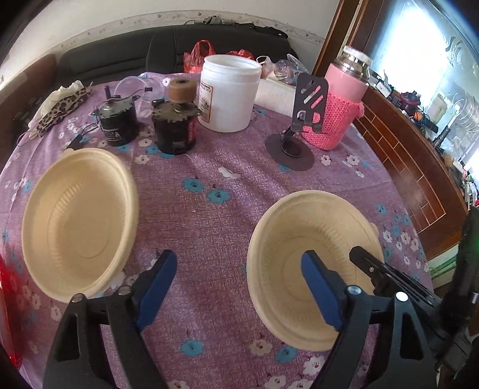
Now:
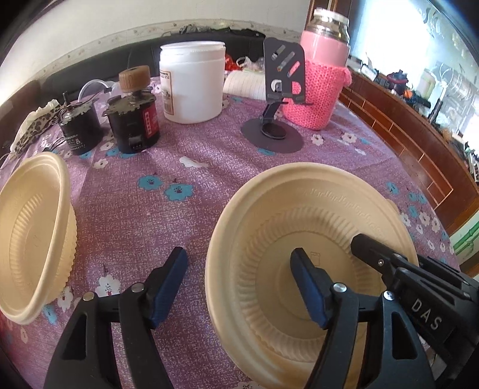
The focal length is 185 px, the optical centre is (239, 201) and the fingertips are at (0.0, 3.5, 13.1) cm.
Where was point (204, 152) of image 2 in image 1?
[236, 164]
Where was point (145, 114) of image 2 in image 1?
[189, 124]
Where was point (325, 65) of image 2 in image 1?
[344, 100]
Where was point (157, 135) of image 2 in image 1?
[195, 140]
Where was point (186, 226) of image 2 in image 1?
[224, 223]
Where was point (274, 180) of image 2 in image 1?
[293, 201]
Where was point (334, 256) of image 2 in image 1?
[326, 257]
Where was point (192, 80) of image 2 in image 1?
[230, 97]
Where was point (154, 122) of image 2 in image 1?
[194, 130]
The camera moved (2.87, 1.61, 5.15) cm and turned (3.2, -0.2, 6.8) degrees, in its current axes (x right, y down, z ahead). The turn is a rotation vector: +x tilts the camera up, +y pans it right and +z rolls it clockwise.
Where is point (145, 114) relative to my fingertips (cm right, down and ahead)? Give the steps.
In image 1: (189, 124)
Lens distortion: too large to triangulate
Depth ≈ 15.7 cm
Right of the camera ≈ -9.8 cm
Down from the camera ≈ -9.1 cm
From the fingertips = (right, down, depth) - fingertips = (-9.8, -9.1, 15.7) - (0.0, 3.5, 13.1) = (-9.8, -12.6, 2.6) cm
Between the fingers? no
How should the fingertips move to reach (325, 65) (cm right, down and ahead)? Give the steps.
In image 1: (344, 100)
Lens distortion: too large to triangulate
Depth ≈ 16.4 cm
Right of the camera ≈ 10.8 cm
Down from the camera ≈ -17.1 cm
From the fingertips = (right, down, depth) - fingertips = (10.8, -17.1, 16.4) - (0.0, 3.5, 13.1) = (10.8, -20.6, 3.3) cm
Between the fingers? no
